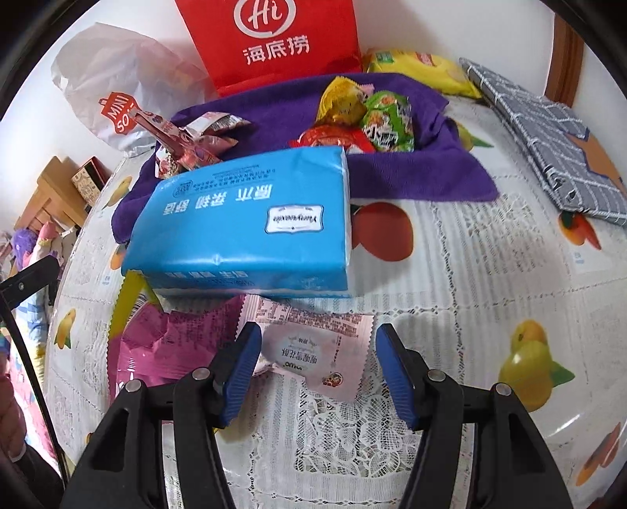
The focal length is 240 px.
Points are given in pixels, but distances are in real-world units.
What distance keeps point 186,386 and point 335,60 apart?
370 mm

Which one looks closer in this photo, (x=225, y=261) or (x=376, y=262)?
(x=225, y=261)

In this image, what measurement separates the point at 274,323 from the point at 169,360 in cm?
6.7

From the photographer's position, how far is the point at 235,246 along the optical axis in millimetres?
113

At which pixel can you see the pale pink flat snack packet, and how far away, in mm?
[317, 352], 138 mm

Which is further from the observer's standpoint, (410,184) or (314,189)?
(410,184)

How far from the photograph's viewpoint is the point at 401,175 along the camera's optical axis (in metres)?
0.165

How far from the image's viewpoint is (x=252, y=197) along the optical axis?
4.81 inches

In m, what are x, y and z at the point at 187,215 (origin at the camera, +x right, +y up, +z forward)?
(-0.079, 0.031, 0.127)

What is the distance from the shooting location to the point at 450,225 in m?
0.162

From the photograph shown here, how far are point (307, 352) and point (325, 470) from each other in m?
0.075

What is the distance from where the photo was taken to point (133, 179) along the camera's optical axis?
296 millimetres

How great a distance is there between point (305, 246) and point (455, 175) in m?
0.140

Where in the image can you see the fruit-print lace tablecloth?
[470, 274]

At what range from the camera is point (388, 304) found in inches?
5.74

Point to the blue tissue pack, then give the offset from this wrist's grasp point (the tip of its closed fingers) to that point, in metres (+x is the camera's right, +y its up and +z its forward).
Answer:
(251, 223), offset (-0.035, 0.058, -0.014)

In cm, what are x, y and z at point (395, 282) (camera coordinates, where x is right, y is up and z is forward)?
(5.0, -1.0, 15.2)

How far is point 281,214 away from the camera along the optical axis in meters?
0.115

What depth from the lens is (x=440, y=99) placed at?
219mm

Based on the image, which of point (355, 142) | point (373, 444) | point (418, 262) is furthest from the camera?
point (355, 142)
